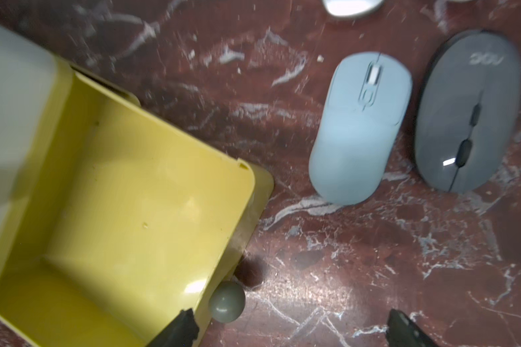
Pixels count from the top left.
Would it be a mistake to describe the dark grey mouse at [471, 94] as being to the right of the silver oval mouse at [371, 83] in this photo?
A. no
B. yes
A. no
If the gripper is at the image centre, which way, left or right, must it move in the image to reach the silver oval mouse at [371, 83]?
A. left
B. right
B. right
